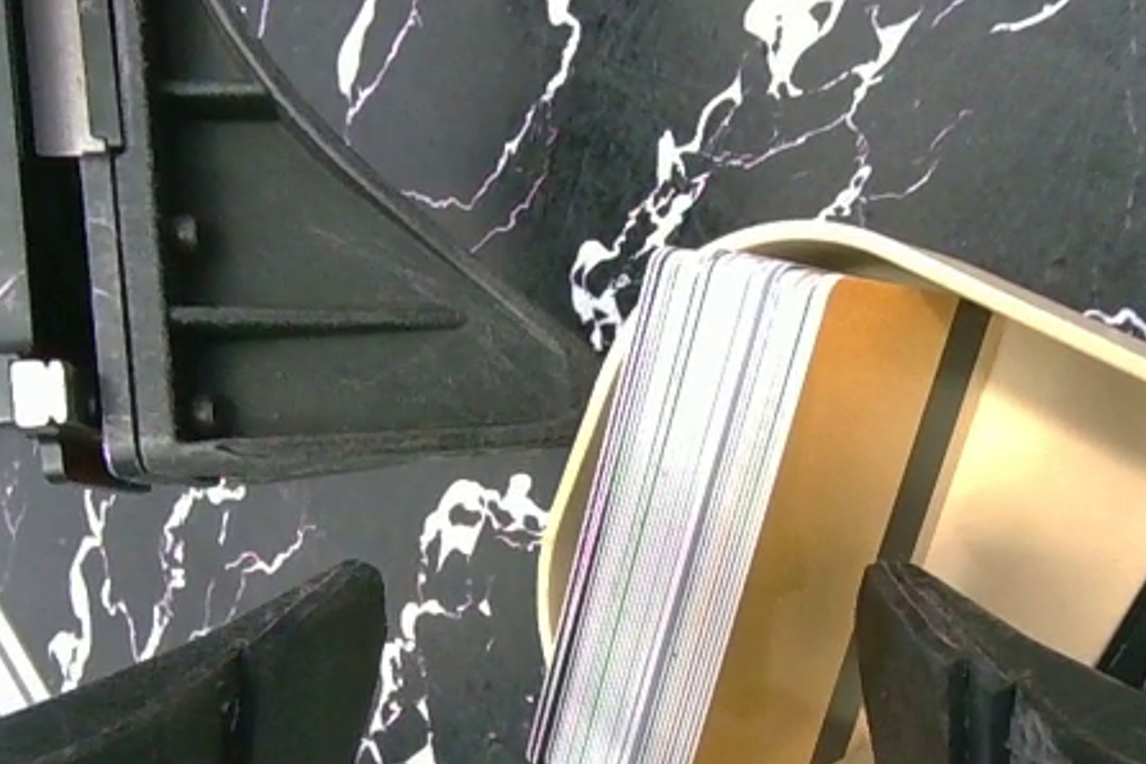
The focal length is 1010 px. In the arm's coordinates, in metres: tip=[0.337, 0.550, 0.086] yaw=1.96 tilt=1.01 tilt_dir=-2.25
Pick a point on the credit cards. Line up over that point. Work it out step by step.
Credit cards: at (685, 516)
Going straight down, the gripper lands at: (618, 577)
Error right in the picture ≈ 0.013 m
Error up in the picture ≈ 0.010 m
Picture right, in the arm's axes = (cos(yaw), sin(yaw)) = (cos(1.96), sin(1.96)) = (-0.379, 0.925)
Picture up, in the arm's axes = (-sin(yaw), cos(yaw)) = (-0.925, -0.379)
Move = error right × picture right + error up × picture up = 0.013 × (-0.379, 0.925) + 0.010 × (-0.925, -0.379) = (-0.014, 0.008) m
New position = tip + move = (0.337, 0.550) + (-0.014, 0.008) = (0.323, 0.558) m
Length of the move = √((-0.014)² + 0.008²) = 0.016 m
Lined up to begin with (within 0.02 m)? 0.016 < 0.02, so yes
